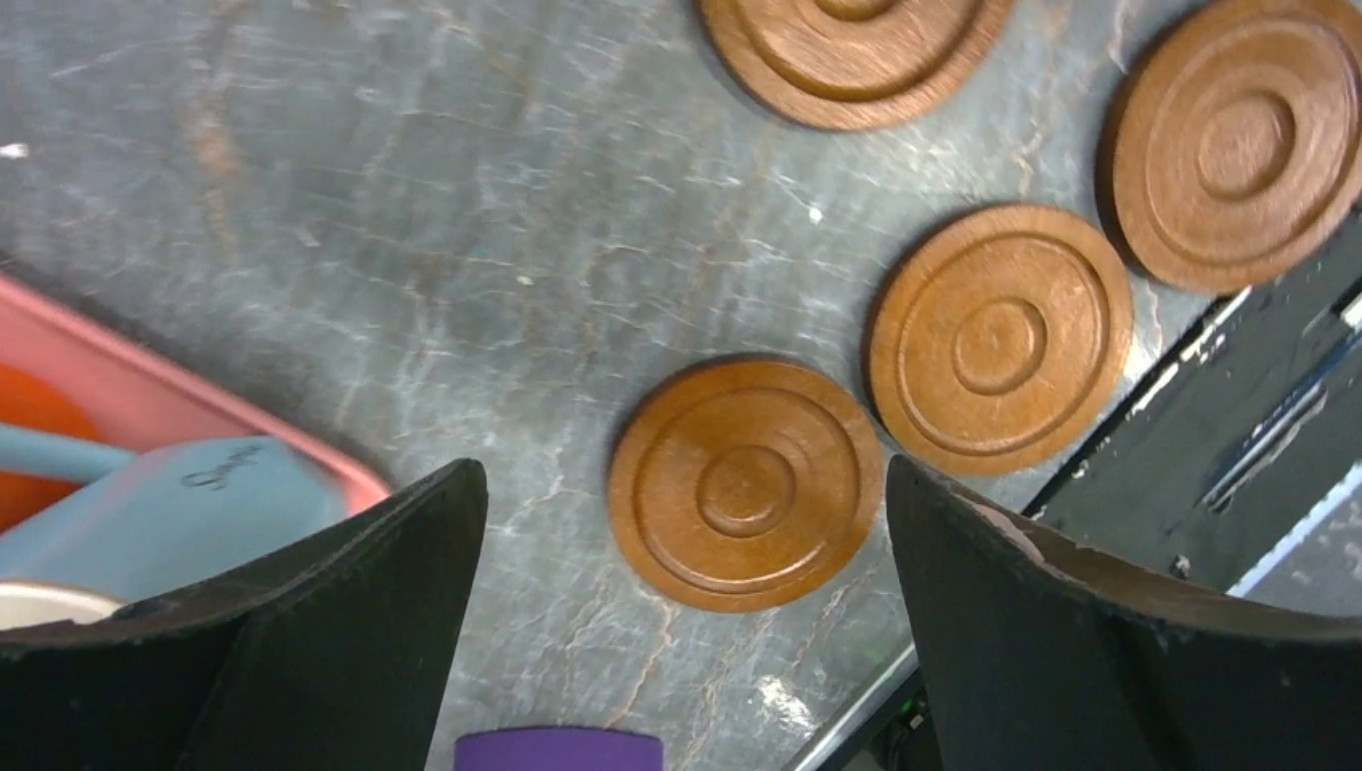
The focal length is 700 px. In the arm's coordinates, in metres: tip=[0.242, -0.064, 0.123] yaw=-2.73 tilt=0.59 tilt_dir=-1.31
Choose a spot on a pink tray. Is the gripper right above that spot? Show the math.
Pink tray: at (153, 408)
Spot straight below the gripper: (653, 347)
Offset right in the picture ≈ -0.174 m
Offset up in the picture ≈ -0.014 m
Picture right, in the arm's axes = (cos(yaw), sin(yaw)) = (cos(-2.73), sin(-2.73)) = (-0.916, -0.400)
Picture up, in the arm's axes = (-sin(yaw), cos(yaw)) = (0.400, -0.916)
Move = offset right × picture right + offset up × picture up = -0.174 × (-0.916, -0.400) + (-0.014) × (0.400, -0.916) = (0.154, 0.082) m
New position = tip + move = (0.242, -0.064) + (0.154, 0.082) = (0.396, 0.018) m
Distance to move = √(0.154² + 0.082²) = 0.174 m
Lined up (within 0.02 m)? 0.174 ≥ 0.02, so no
